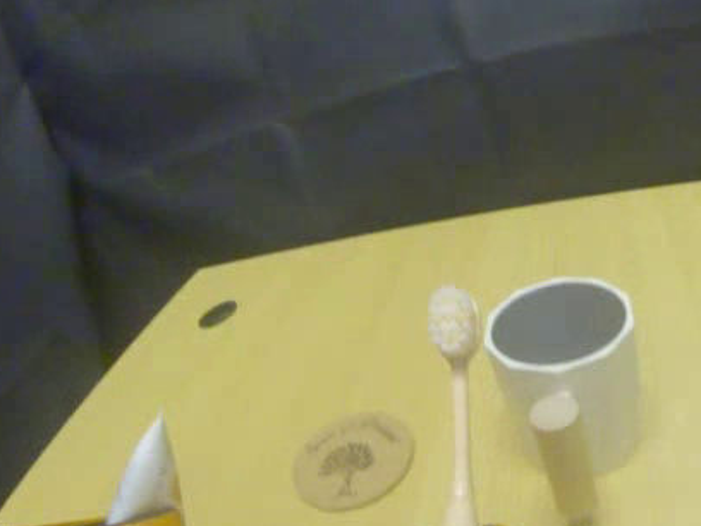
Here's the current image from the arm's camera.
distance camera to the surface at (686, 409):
0.274 m
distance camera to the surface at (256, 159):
0.854 m
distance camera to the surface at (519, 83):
0.611 m
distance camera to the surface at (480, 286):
0.507 m
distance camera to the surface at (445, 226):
0.673 m
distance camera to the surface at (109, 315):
0.992 m
